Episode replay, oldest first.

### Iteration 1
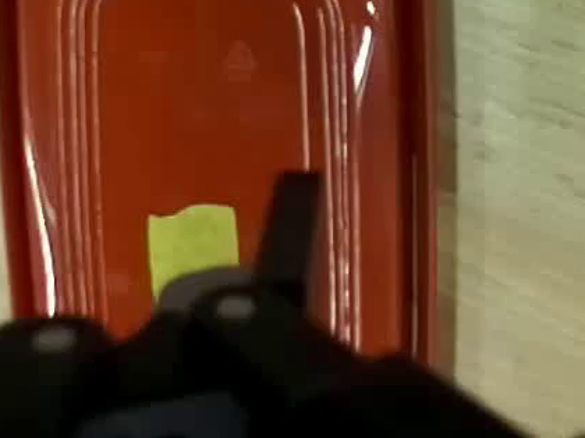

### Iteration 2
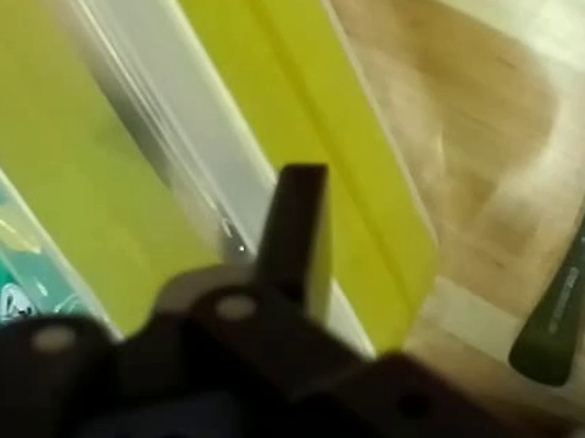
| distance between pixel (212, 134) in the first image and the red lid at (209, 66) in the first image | 1.8 cm |
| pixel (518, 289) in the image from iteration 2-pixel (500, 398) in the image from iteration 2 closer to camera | pixel (518, 289) in the image from iteration 2 |
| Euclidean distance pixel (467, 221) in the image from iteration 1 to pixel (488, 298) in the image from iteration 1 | 2.1 cm |
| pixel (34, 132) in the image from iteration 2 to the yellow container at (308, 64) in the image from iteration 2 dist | 11.6 cm |
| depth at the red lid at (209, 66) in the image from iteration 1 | 25.5 cm |
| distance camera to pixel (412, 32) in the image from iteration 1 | 23.6 cm |
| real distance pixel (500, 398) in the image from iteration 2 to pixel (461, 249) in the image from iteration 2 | 7.5 cm |
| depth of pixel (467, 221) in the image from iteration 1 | 25.6 cm |
